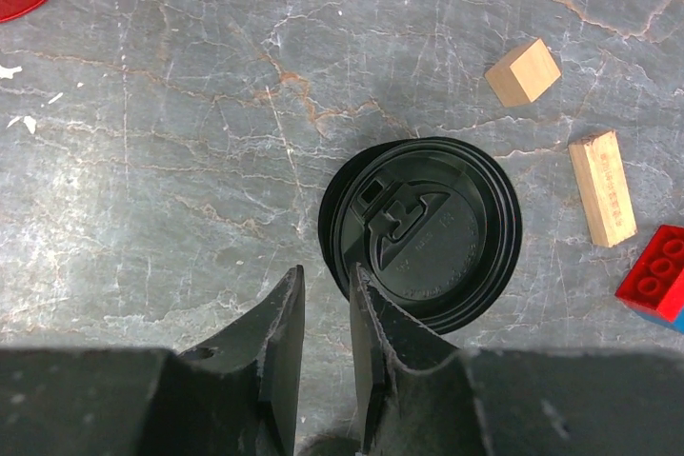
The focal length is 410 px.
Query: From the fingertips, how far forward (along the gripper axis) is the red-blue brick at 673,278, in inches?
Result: 2.7
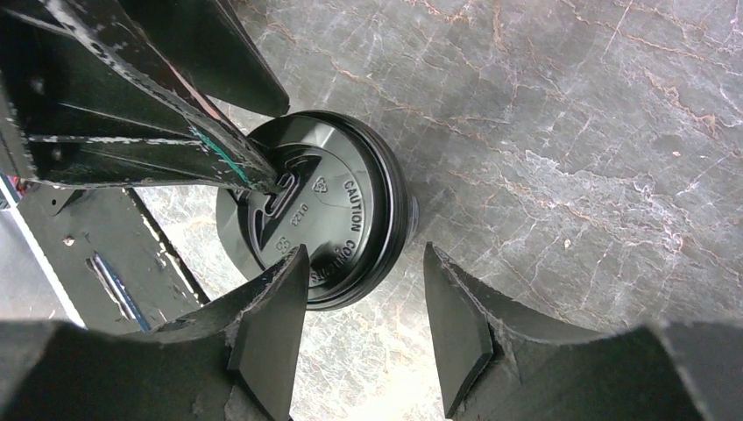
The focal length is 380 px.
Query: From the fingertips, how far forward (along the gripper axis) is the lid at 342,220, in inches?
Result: 0.5
